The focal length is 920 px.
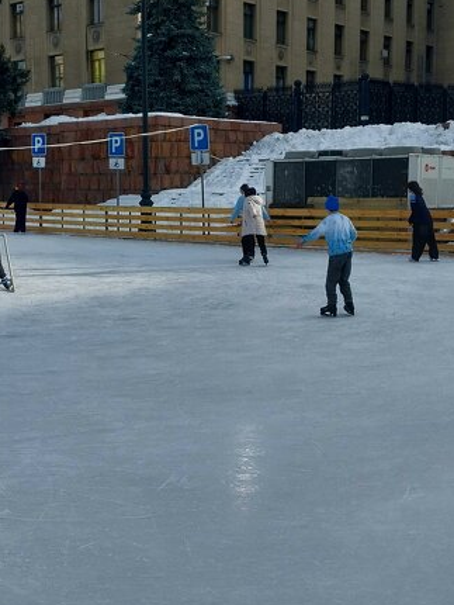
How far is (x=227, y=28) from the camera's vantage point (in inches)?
1829

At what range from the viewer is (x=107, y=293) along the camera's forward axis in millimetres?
14817

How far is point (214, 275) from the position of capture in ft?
58.0

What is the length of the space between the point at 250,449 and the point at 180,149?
28.4 meters

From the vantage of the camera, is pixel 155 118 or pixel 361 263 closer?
pixel 361 263

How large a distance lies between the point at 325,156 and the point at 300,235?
157 inches

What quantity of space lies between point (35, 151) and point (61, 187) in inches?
196

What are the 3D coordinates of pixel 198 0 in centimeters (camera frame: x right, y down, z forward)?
(-114, -1213, 3696)

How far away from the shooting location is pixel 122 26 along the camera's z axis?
43180 millimetres

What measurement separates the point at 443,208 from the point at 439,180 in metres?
1.09

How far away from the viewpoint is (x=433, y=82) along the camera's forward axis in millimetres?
62326

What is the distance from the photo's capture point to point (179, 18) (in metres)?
36.7

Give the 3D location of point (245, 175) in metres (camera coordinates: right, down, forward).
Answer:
(0.66, -4.67, 33.89)

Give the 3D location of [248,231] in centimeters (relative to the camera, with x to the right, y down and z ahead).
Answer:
(43, -147, 1908)

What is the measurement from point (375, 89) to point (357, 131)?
3.91 metres

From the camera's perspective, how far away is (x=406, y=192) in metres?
25.8

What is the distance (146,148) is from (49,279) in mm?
13259

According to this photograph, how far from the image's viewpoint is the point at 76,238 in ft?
93.4

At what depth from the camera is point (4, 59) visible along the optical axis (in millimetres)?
38639
